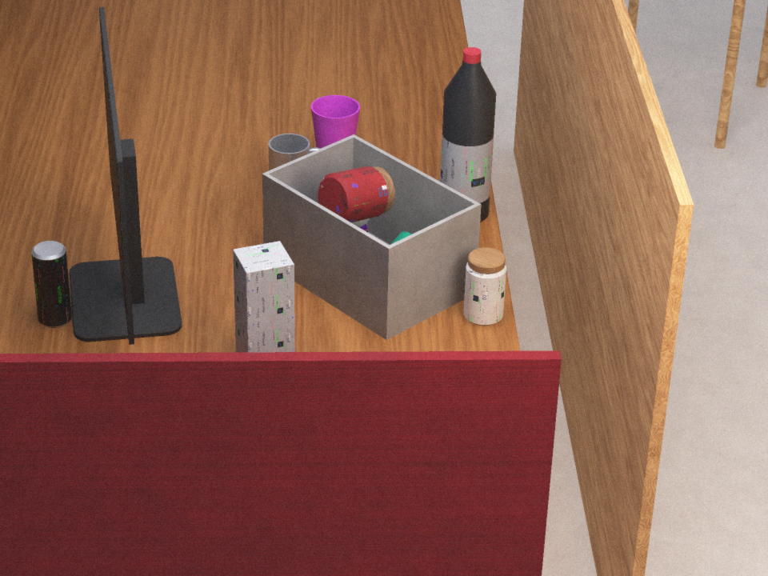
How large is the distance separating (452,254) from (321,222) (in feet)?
0.701

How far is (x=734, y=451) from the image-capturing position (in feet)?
12.281

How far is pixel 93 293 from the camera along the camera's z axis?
9.891 ft

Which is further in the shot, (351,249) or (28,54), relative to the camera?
(28,54)

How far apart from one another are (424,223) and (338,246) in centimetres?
19.7

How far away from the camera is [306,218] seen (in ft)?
9.781

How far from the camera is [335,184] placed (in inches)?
117.16

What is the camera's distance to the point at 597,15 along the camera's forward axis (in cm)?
340.4

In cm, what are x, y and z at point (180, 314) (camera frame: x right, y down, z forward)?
(-32.3, 4.3, 297.1)

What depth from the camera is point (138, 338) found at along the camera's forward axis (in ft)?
9.617

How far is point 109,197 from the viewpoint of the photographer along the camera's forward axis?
3.284m

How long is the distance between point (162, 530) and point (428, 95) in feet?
4.125

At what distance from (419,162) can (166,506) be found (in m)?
1.000

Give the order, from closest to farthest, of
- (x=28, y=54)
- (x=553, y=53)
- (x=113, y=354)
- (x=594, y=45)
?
(x=113, y=354) < (x=594, y=45) < (x=28, y=54) < (x=553, y=53)

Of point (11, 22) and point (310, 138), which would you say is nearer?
point (310, 138)

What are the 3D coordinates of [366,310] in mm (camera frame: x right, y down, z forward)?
(-27, 35, 2950)

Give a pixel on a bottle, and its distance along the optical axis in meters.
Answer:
(469,131), 3.131 meters

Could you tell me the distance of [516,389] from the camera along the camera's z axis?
2563 mm
